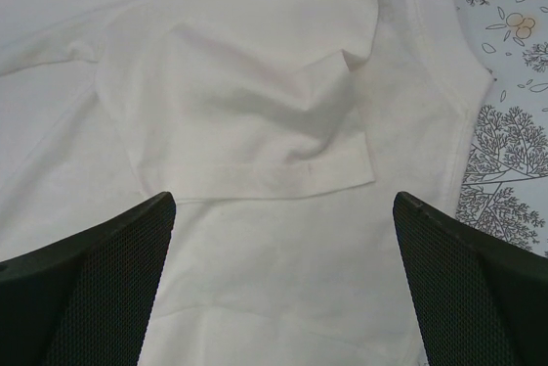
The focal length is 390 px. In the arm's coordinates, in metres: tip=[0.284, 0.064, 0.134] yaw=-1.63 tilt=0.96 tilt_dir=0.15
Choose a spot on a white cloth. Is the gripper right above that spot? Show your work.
White cloth: pixel (215, 59)
Going straight down, the gripper lands at: (336, 189)
Gap right in the picture ≈ -0.093 m
Gap up in the picture ≈ 0.099 m
Picture right, in the arm's axes = (cos(yaw), sin(yaw)) = (cos(-1.63), sin(-1.63)) = (-0.059, -0.998)
Picture up, in the arm's axes = (-sin(yaw), cos(yaw)) = (0.998, -0.059)
Move = gap right * picture right + gap up * picture up = -0.093 * (-0.059, -0.998) + 0.099 * (0.998, -0.059) = (0.104, 0.087) m
Target = tip + move = (0.284, 0.064) + (0.104, 0.087) = (0.388, 0.151) m
Length of the move = sqrt(0.104^2 + 0.087^2) = 0.136 m
Lined up (within 0.02 m)? 0.136 >= 0.02, so no
